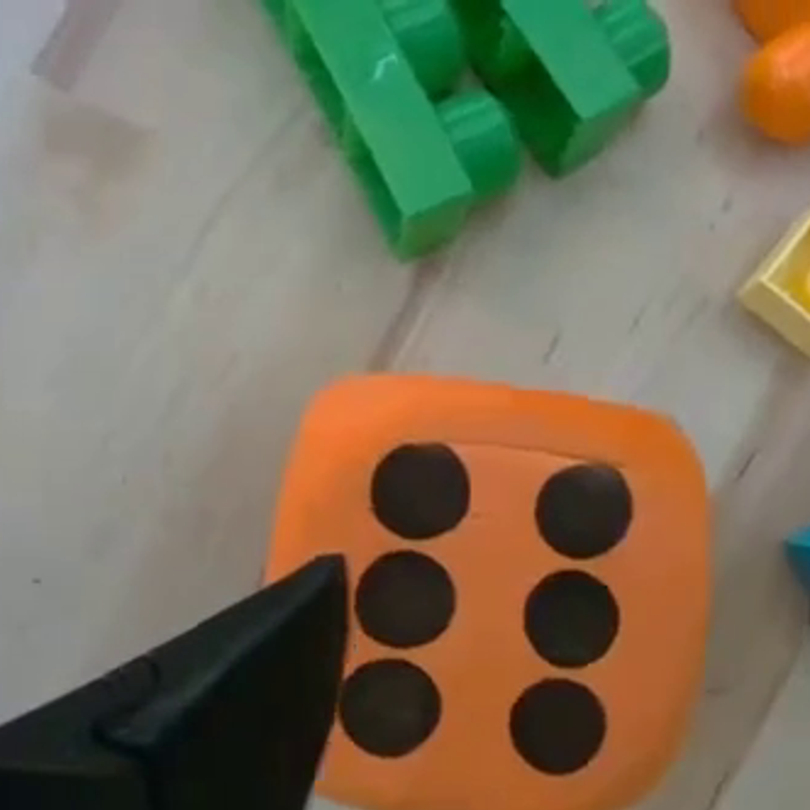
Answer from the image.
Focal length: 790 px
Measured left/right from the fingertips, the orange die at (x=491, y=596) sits 1.5 cm left.
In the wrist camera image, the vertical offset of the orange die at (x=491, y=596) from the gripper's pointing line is 1.6 cm down.
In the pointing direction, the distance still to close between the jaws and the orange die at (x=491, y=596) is 2.4 cm.
